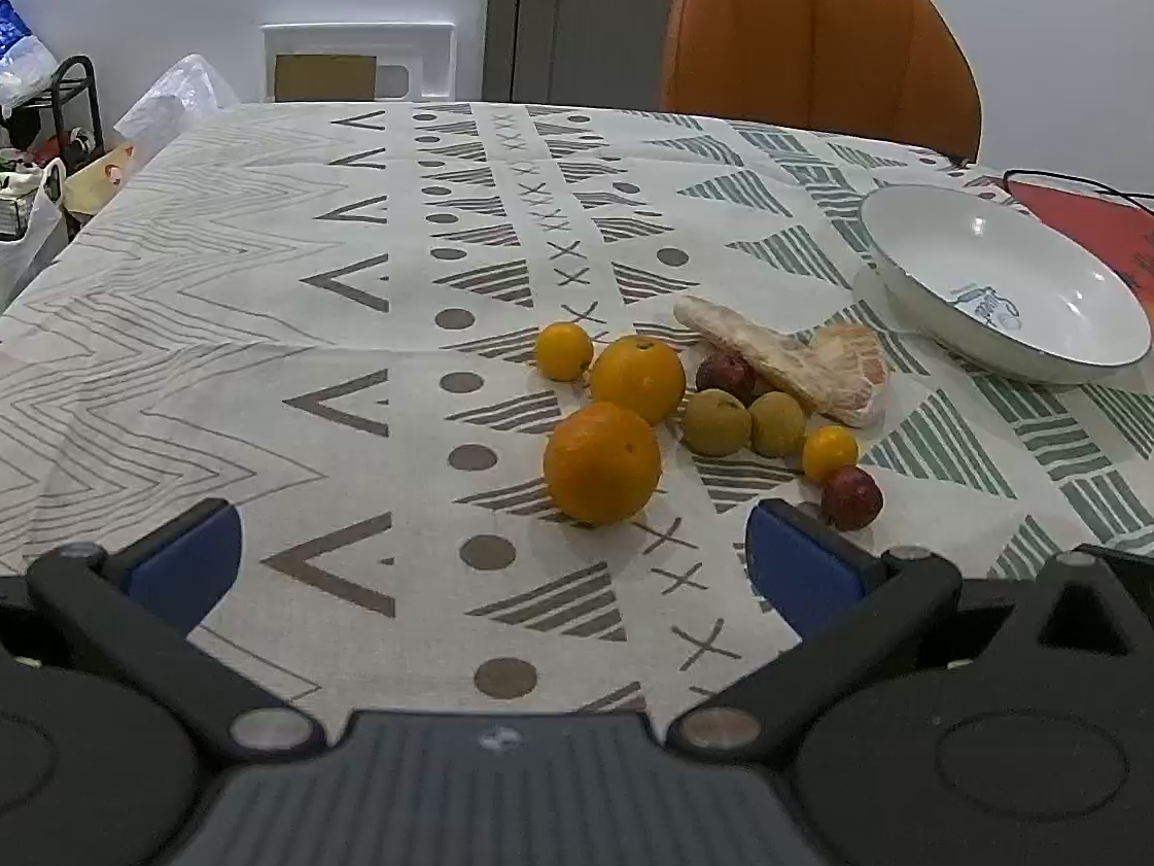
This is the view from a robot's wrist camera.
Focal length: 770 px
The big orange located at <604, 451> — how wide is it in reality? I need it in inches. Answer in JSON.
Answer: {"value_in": 1.6}
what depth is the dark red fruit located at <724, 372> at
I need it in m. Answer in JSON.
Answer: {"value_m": 0.313}
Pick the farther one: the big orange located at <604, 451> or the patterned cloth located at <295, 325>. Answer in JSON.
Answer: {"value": "patterned cloth"}
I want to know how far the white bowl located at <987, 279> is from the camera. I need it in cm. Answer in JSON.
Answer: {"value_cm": 43.0}
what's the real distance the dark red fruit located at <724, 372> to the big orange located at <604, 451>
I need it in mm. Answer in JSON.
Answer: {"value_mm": 90}
